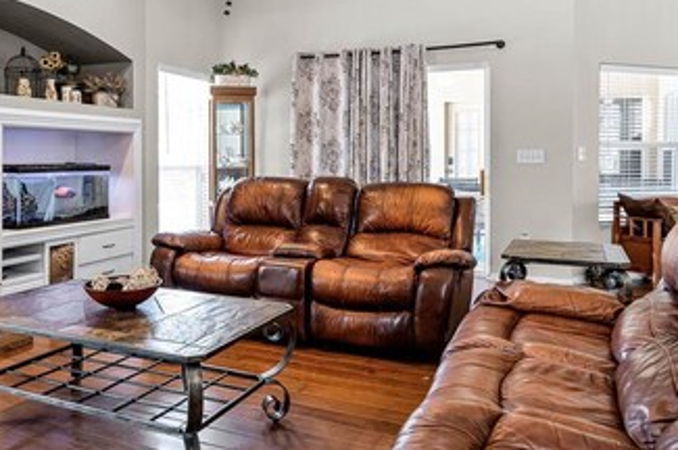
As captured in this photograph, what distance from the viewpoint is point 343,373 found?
11.5 feet

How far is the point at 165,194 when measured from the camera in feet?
20.1

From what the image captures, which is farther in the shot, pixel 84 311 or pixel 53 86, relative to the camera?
pixel 53 86

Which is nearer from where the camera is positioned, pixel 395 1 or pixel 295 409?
pixel 295 409

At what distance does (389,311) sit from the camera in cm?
377

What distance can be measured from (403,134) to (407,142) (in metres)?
0.09

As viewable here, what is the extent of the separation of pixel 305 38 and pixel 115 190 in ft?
8.24

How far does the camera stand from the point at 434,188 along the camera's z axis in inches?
175

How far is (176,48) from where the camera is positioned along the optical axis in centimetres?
586

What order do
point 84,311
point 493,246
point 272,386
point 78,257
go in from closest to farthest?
point 84,311, point 272,386, point 78,257, point 493,246

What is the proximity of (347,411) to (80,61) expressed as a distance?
13.6 feet

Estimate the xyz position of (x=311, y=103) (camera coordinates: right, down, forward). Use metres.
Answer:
(-0.29, -1.25, 6.24)

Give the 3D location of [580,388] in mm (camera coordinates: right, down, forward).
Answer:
(737, 496, 2061)

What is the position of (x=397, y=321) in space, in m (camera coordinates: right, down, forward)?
(0.32, 0.55, 3.73)

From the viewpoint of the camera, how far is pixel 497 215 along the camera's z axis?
5879 mm

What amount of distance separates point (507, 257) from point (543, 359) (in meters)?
1.86

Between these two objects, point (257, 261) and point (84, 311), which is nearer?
point (84, 311)

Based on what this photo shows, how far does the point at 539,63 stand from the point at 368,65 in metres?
1.54

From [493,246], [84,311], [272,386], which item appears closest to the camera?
[84,311]

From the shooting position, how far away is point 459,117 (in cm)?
635

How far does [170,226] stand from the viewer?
20.3 feet

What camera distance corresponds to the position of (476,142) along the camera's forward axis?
6.36m

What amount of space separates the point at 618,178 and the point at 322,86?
2.90 m
